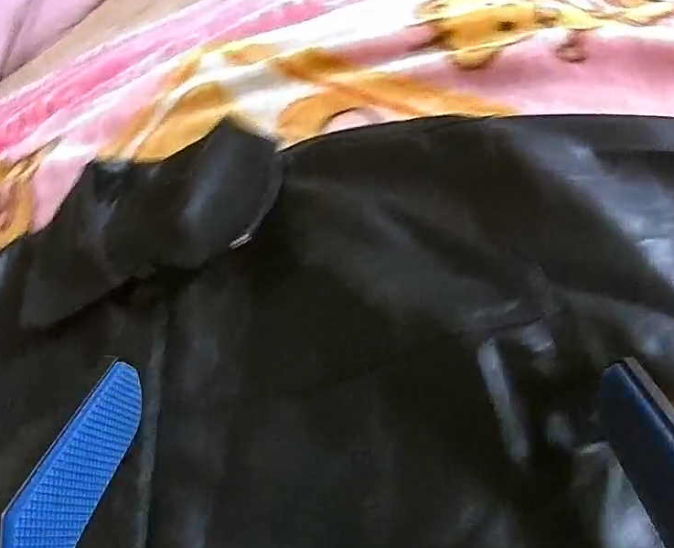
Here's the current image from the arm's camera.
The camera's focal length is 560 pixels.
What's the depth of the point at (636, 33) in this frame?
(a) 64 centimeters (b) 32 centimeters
(b) 32 centimeters
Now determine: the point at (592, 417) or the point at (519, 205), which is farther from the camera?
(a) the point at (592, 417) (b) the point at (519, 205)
(b) the point at (519, 205)
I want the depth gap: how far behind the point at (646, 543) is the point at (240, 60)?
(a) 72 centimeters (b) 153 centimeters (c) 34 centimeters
(c) 34 centimeters
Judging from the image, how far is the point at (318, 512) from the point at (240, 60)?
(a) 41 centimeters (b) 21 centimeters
(a) 41 centimeters
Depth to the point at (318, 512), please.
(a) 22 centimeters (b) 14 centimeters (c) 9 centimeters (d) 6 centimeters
(a) 22 centimeters
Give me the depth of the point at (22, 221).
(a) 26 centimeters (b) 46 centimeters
(b) 46 centimeters
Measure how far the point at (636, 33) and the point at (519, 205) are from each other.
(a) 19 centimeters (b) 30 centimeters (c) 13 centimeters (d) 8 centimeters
(a) 19 centimeters
